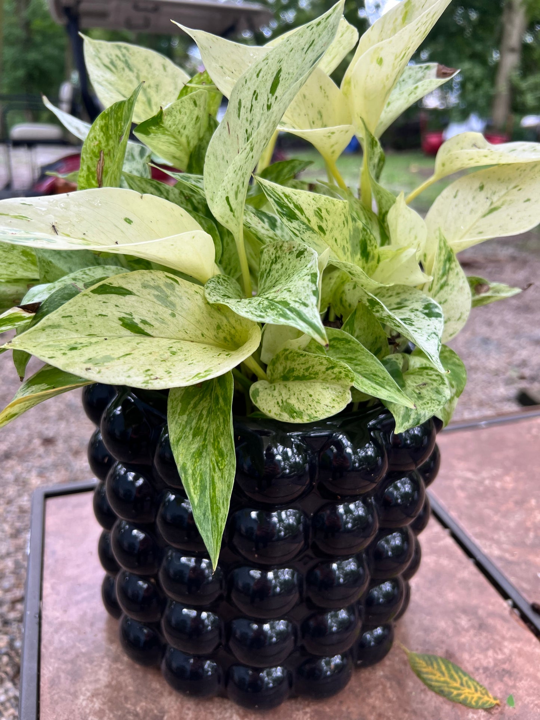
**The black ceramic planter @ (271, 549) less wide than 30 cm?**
yes

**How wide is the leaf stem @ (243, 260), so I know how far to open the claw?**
about 0.3 cm

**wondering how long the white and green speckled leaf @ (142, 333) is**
about 10.4 cm

